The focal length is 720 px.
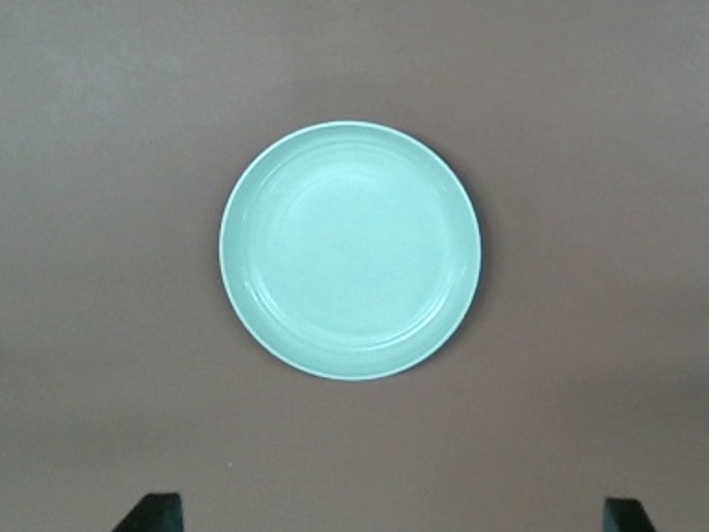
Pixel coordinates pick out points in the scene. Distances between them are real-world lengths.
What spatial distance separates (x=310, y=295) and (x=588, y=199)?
0.23 meters

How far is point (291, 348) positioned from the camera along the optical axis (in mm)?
574

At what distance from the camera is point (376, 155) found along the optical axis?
0.55m

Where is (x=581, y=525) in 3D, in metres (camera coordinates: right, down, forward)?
(0.190, 0.219, 0.582)

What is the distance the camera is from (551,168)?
53.8 cm

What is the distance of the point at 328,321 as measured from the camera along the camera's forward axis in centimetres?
57.5

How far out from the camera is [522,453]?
579 millimetres

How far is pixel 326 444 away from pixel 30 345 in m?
0.26

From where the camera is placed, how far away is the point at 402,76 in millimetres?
542

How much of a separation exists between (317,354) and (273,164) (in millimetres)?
152

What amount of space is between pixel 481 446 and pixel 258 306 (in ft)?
0.70

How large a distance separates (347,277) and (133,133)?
0.20m

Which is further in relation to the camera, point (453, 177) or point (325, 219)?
point (325, 219)

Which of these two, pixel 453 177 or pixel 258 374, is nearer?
pixel 453 177

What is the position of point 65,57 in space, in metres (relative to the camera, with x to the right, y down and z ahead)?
(-0.221, -0.161, 0.576)

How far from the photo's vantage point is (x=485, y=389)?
57.4cm

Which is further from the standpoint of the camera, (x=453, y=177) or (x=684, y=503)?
(x=684, y=503)

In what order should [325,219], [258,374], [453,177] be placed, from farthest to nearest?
[258,374] > [325,219] > [453,177]

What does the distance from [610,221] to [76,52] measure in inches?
17.07

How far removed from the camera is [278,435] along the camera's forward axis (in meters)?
0.61

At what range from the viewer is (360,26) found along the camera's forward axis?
54.1 centimetres

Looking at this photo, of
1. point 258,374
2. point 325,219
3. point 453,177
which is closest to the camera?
point 453,177

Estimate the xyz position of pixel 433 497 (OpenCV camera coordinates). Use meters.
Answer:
(0.067, 0.195, 0.596)
